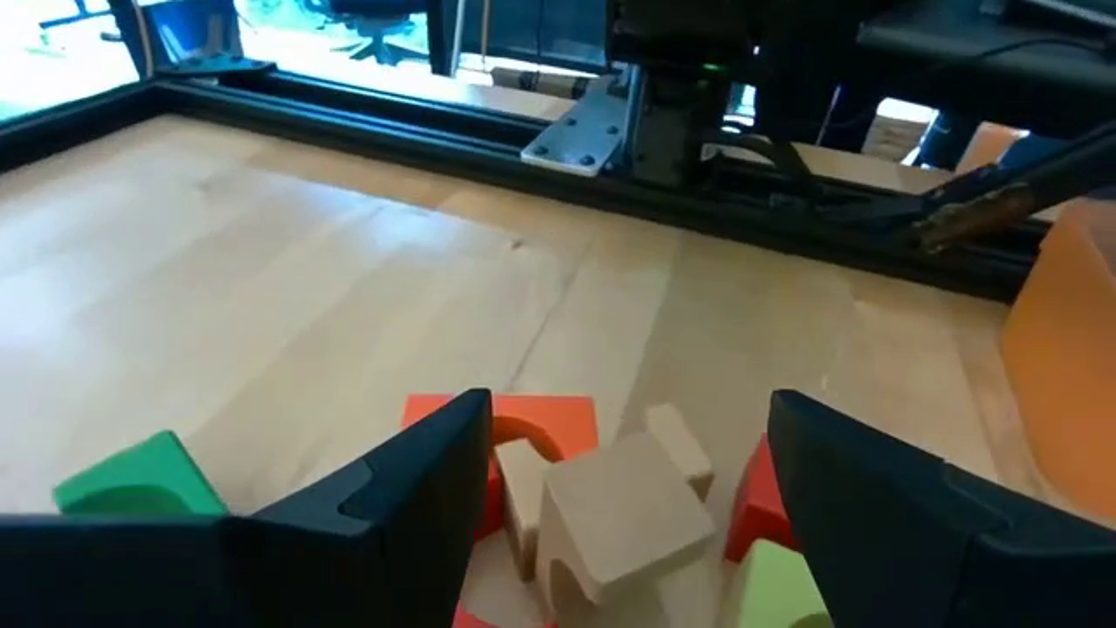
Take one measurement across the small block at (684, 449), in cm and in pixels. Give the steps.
Physical size ~ 3.0 cm
Edges: (652, 407), (710, 483)
Size in pixels = sqrt((710 - 652)**2 + (483 - 407)**2) = 96 px
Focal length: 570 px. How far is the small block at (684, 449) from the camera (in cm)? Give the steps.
Depth = focal length * physical size / size in pixels = 570 * 3.0 / 96 = 17.8 cm
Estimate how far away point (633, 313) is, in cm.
26.9
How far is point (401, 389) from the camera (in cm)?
22.1
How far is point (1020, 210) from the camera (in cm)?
27.0
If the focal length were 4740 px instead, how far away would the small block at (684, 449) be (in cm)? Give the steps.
Depth = focal length * physical size / size in pixels = 4740 * 3.0 / 96 = 148.1 cm
